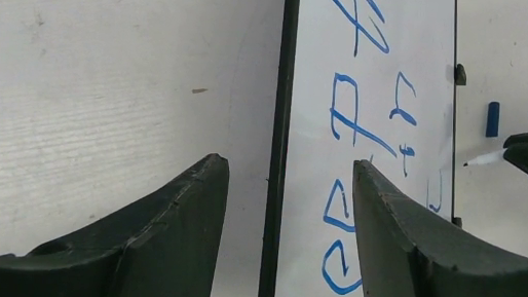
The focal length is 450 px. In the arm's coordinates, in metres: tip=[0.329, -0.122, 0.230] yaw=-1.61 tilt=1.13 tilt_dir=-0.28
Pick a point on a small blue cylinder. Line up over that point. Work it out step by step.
Small blue cylinder: pixel (494, 105)
Spot straight below the gripper: (168, 185)
Error right in the image ≈ 0.351 m
Error up in the image ≈ 0.099 m
Image right, in the arm's axes = (cos(yaw), sin(yaw)) = (cos(-1.61), sin(-1.61)) = (-0.039, -0.999)
Image up, in the arm's axes = (-sin(yaw), cos(yaw)) = (0.999, -0.039)
Move = error right × image right + error up × image up = 0.351 × (-0.039, -0.999) + 0.099 × (0.999, -0.039) = (0.085, -0.355) m
Goal = tip + move = (0.329, -0.122) + (0.085, -0.355) = (0.414, -0.477) m
Distance to move = √(0.085² + (-0.355)²) = 0.365 m
Lined up to begin with (within 0.02 m)? 0.365 ≥ 0.02, so no
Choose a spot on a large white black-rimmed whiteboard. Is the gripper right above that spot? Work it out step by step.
Large white black-rimmed whiteboard: pixel (367, 89)
Spot straight below the gripper: (168, 185)
Error right in the image ≈ 0.086 m
Error up in the image ≈ 0.054 m
Image right, in the arm's axes = (cos(yaw), sin(yaw)) = (cos(-1.61), sin(-1.61)) = (-0.039, -0.999)
Image up, in the arm's axes = (-sin(yaw), cos(yaw)) = (0.999, -0.039)
Move = error right × image right + error up × image up = 0.086 × (-0.039, -0.999) + 0.054 × (0.999, -0.039) = (0.051, -0.088) m
Goal = tip + move = (0.329, -0.122) + (0.051, -0.088) = (0.380, -0.210) m
Distance to move = √(0.051² + (-0.088)²) = 0.102 m
Lined up (within 0.02 m)? 0.102 ≥ 0.02, so no
